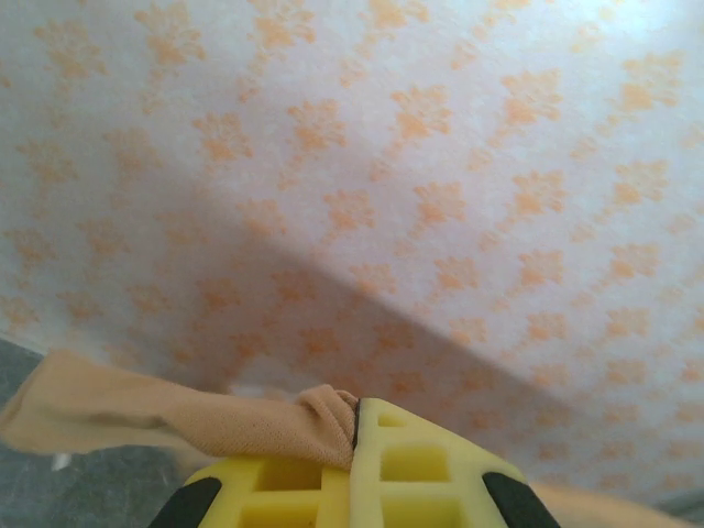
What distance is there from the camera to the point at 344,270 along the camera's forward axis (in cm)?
49.5

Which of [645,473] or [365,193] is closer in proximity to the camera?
[365,193]

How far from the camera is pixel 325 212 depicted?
1.485ft

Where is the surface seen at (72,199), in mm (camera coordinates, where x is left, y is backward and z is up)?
(297, -463, 71)

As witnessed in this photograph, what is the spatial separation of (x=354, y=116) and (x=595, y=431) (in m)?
0.59

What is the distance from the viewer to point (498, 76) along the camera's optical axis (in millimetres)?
364

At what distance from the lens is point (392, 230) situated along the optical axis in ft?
1.51

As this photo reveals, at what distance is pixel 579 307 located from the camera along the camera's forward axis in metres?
0.51

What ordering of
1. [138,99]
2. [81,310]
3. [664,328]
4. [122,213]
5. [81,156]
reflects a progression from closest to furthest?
[138,99] → [81,156] → [122,213] → [664,328] → [81,310]

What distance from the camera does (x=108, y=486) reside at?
52.1 centimetres

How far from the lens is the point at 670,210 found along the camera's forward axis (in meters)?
0.42

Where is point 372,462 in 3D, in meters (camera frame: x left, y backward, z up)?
(-0.004, -0.063, -0.029)

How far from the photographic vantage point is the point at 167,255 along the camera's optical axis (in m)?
0.50

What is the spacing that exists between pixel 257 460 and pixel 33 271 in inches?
23.14

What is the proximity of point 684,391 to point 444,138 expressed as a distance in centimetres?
49.7

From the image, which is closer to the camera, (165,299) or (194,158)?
(194,158)

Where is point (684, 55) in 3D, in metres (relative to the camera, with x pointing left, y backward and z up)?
(-0.272, -0.346, 0.169)

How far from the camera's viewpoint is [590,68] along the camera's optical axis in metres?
0.36

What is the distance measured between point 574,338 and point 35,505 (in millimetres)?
653

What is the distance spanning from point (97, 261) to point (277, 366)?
264 mm

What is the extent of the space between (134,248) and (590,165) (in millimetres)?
488

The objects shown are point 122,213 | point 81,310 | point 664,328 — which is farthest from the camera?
point 81,310

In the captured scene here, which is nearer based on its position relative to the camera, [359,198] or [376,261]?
[359,198]
